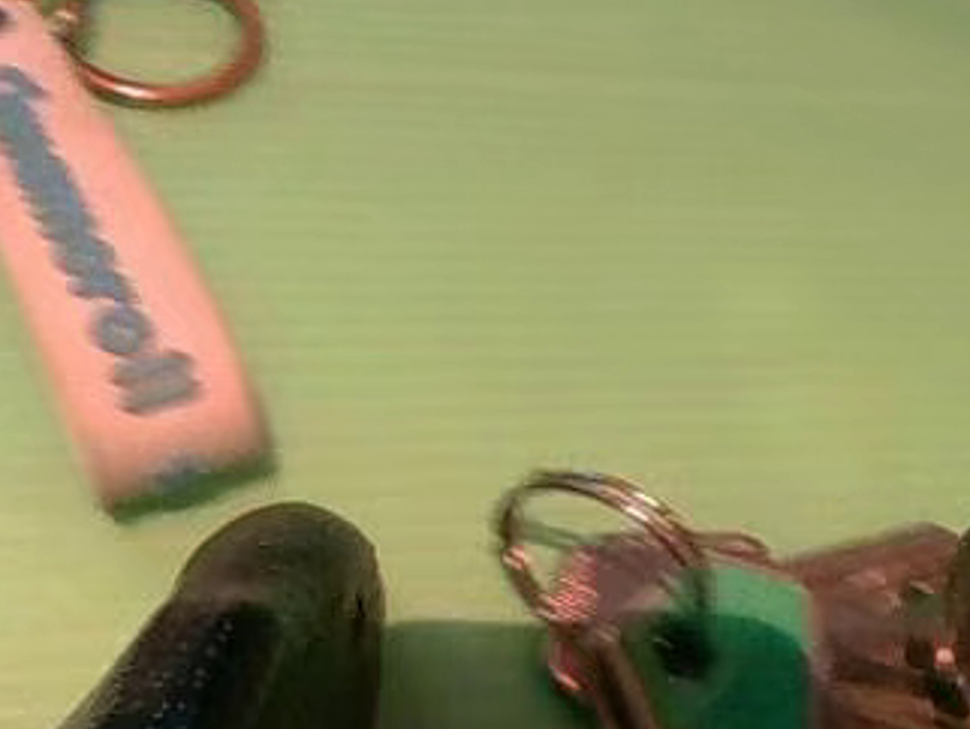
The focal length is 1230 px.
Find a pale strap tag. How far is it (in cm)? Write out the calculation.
Location: (158, 405)
Opposite edges: (5, 267), (156, 200)
Size in the image = sqrt((156 - 5)^2 + (267 - 200)^2) = 165 px
Physical size: about 1.5 cm
Depth = focal length * physical size / size in the image = 1230 * 1.5 / 165 = 11.2 cm
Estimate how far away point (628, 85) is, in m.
0.161
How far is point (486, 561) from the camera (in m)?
0.116
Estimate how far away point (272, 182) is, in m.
0.137
